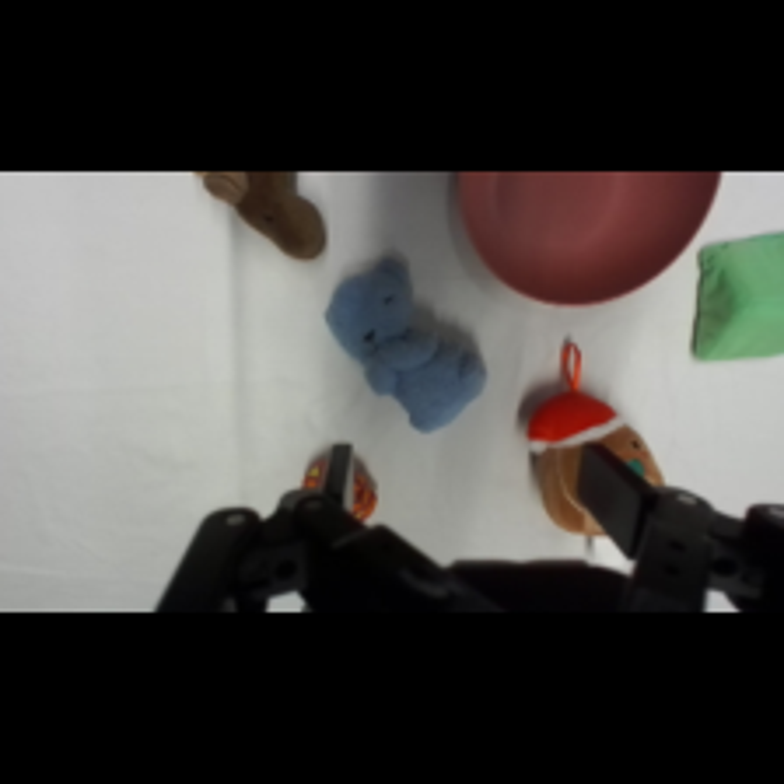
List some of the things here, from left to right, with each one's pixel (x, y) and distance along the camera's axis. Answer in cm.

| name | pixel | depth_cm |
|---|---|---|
| brown plush toy | [271, 201] | 30.3 |
| blue teddy bear | [369, 316] | 32.4 |
| red bowl | [551, 236] | 34.8 |
| brown plush toy | [558, 435] | 34.6 |

